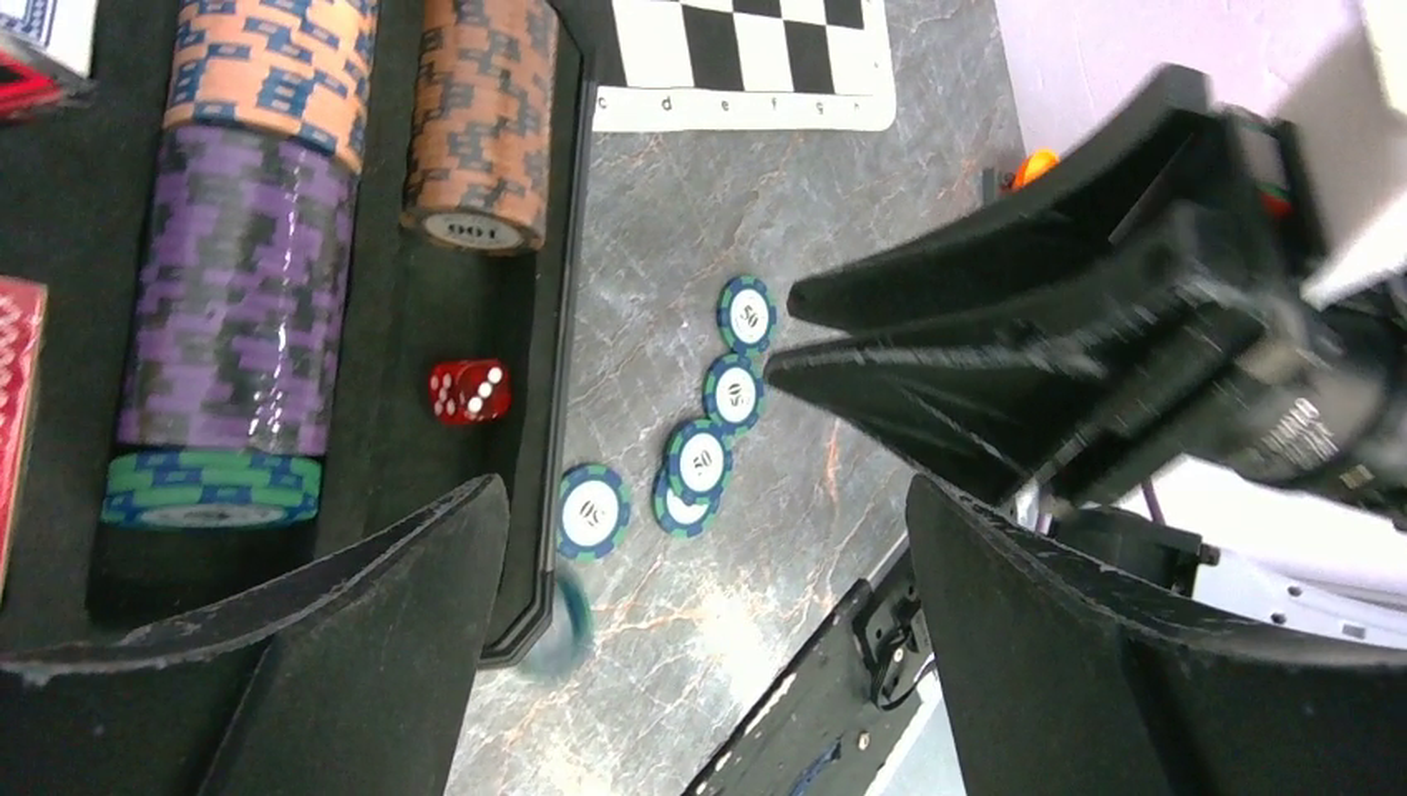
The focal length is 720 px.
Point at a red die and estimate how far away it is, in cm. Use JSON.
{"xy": [468, 392], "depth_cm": 20.5}
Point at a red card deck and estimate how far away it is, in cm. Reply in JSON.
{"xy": [17, 398], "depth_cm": 13.0}
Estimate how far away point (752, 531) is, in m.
0.366
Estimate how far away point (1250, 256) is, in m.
0.135
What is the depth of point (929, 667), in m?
0.478
